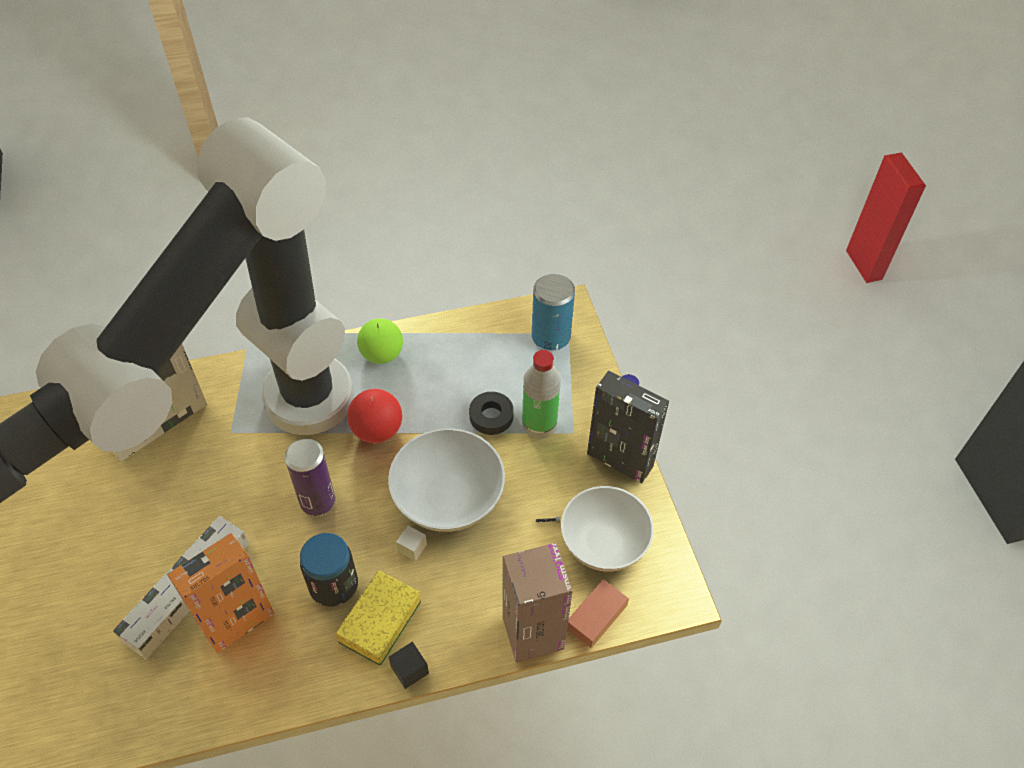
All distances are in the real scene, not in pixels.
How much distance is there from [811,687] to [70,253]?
6.807ft

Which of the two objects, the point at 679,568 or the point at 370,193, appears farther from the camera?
the point at 370,193

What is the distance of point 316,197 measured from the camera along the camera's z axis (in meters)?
1.22

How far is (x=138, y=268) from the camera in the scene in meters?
2.56

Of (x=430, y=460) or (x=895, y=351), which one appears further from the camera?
(x=895, y=351)

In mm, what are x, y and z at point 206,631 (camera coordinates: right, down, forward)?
(-392, 318, 1275)

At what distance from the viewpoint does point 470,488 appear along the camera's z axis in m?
1.48

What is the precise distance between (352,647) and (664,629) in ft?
1.39

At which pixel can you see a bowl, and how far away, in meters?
(446, 479), 1.492 meters

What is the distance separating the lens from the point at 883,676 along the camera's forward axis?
6.392 ft

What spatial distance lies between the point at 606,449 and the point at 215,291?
2.007 feet

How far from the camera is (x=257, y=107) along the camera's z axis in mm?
2945

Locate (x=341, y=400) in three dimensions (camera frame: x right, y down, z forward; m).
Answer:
(-0.264, 0.026, 1.537)

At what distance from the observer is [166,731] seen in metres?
1.27

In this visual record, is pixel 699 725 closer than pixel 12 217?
Yes

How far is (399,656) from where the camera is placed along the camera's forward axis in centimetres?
129.6

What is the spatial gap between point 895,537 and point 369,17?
7.429 ft

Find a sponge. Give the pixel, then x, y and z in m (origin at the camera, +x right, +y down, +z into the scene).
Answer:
(378, 617), at (-0.179, 0.313, 1.333)

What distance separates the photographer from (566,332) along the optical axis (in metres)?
1.61
